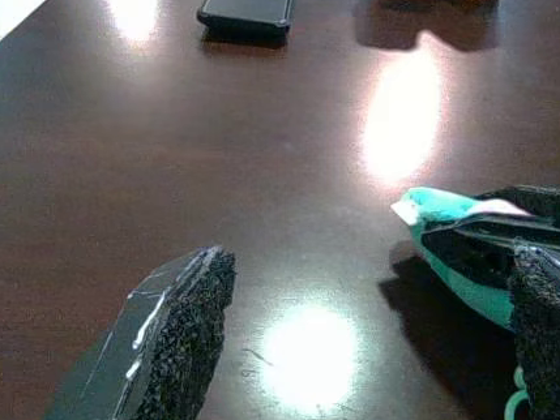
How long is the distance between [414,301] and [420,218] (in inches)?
1.48

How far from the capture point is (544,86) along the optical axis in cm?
40.0

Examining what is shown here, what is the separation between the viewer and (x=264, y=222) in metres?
0.266

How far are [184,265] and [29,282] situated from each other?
160 mm

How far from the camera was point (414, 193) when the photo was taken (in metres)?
0.253

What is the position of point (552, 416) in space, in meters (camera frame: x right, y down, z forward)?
(0.044, 0.034, 0.083)

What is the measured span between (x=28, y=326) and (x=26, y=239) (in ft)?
0.167

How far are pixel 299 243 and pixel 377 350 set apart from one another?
6.7 cm

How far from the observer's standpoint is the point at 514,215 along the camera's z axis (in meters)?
0.212

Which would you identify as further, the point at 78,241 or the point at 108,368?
the point at 78,241

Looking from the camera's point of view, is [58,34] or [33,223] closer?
[33,223]

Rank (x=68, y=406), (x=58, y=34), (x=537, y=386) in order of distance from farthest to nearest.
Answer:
(x=58, y=34), (x=537, y=386), (x=68, y=406)

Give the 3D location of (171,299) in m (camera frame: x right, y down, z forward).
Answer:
(-0.017, 0.014, 0.086)

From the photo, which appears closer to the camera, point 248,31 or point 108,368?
point 108,368

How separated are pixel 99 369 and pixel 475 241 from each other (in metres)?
0.169

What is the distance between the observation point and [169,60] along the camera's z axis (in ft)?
1.286

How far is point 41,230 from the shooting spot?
0.255 m

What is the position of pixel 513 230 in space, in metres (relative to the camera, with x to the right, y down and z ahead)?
(0.091, 0.008, 0.201)

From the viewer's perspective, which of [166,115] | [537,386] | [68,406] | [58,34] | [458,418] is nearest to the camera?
[68,406]

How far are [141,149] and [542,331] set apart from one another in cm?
25.8

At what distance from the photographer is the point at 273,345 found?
0.705 feet

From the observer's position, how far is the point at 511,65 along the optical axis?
1.383ft

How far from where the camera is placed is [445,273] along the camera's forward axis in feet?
0.748
